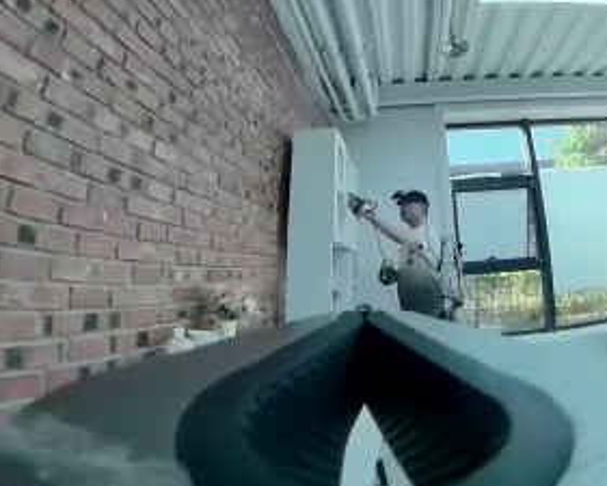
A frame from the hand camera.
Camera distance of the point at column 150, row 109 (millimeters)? I'd say 838 mm.
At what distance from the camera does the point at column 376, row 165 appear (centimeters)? The point at column 376, row 165 sits about 289.4 cm away.
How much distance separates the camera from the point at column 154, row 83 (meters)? Looks like 0.833 m.
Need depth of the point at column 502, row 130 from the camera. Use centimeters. Roughly 286.1 cm from the viewpoint.
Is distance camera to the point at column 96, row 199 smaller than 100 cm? yes
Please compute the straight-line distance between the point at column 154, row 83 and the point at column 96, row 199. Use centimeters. I'd say 37.6 cm.
